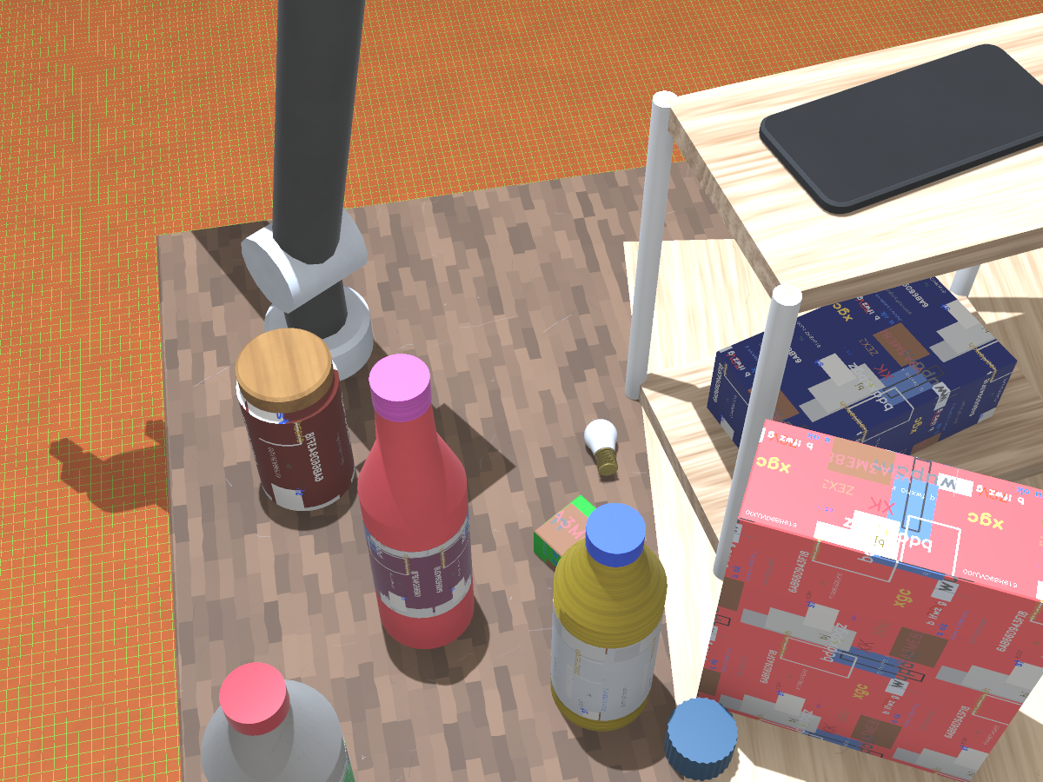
Question: Does the surface at (279, 570) lie beyond 200 cm of the camera? Return a boolean.
Answer: False

Question: From the camera's point of view, which is nearer: the cap seen at (700, 738) or the surface at (381, 82)?
Answer: The cap seen at (700, 738).

Question: Length of the straight line joining the jar seen at (295, 418) and the surface at (156, 304) in centimetres?
Answer: 118.0 cm.

Question: Measure how far the surface at (561, 662) and the bottle seen at (607, 621) are from each other. Answer in centimetres.
Answer: 7.0 cm.

Question: closer one? the jar seen at (295, 418) / the bottle seen at (607, 621)
Answer: The bottle.

Question: What is the distance between the surface at (381, 82) and the cap seen at (700, 738), measured point to point in centimetres?
Answer: 165.0 cm.

